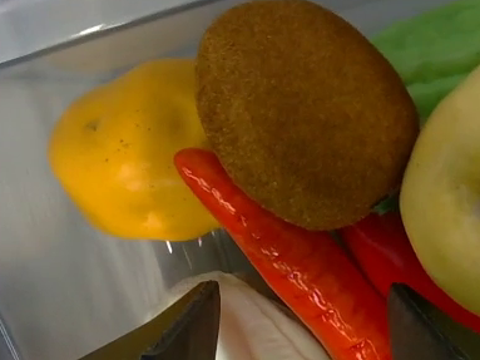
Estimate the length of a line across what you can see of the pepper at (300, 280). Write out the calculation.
Physical span: about 2.7 cm
Edges: (279, 298), (341, 249)
Span in the image = sqrt((341 - 279)^2 + (298 - 249)^2) = 79 px
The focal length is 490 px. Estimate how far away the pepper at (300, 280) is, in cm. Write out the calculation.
Depth = focal length * physical span / span in the image = 490 * 2.7 / 79 = 16.7 cm
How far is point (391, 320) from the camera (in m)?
0.139
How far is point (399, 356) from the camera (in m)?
0.128
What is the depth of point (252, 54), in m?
0.120
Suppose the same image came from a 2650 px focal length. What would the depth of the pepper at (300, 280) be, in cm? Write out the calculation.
Depth = focal length * physical span / span in the image = 2650 * 2.7 / 79 = 90.6 cm
